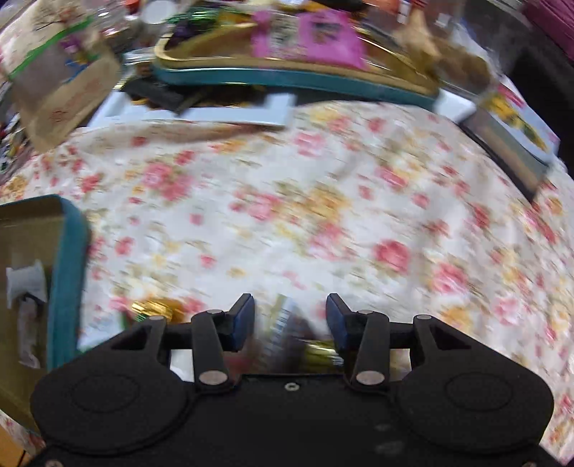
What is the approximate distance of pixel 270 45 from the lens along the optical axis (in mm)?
197

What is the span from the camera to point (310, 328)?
15.4cm

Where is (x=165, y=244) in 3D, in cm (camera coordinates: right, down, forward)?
(-9.2, 0.6, 17.6)

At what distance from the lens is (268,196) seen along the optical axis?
190 mm

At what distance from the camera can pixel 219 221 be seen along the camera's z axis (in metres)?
0.18

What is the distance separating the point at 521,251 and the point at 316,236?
18.9cm

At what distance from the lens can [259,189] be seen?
0.19 metres

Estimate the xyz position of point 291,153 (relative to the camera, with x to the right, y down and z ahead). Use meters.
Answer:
(-0.002, -0.064, 0.202)

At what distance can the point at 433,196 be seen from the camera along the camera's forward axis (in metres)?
0.19

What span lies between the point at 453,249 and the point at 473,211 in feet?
0.14

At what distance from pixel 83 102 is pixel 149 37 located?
146mm

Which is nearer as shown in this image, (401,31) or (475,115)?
(475,115)

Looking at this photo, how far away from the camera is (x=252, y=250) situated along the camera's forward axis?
17.5cm

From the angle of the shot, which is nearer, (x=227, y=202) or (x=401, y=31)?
(x=227, y=202)

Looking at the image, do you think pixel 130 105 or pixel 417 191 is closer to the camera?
pixel 417 191

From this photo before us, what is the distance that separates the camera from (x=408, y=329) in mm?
84

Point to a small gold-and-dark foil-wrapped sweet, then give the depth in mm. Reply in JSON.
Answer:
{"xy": [316, 350], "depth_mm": 148}

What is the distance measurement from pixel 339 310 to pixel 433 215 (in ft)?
0.41
